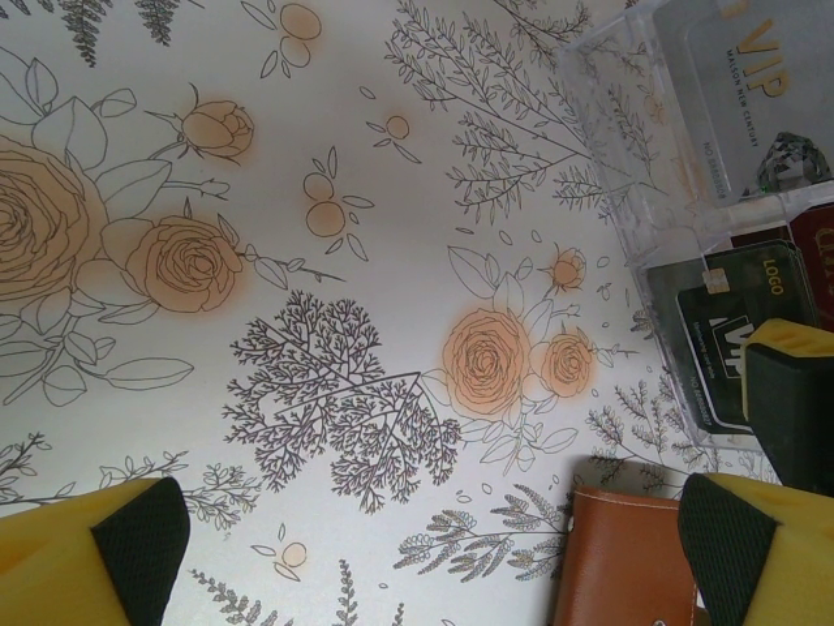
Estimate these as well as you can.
I want to touch the white VIP card located at (751, 61). How should I move, in my own frame? I need it in cm. Use signs: + is right and up and forward.

(+12.0, +7.5, +14.0)

How far is the red VIP card located at (812, 228) from the fingertips, broken down into sideways, up-down and forward-back? I need it in cm. Positive means right and up and forward.

(+15.4, +1.5, +12.6)

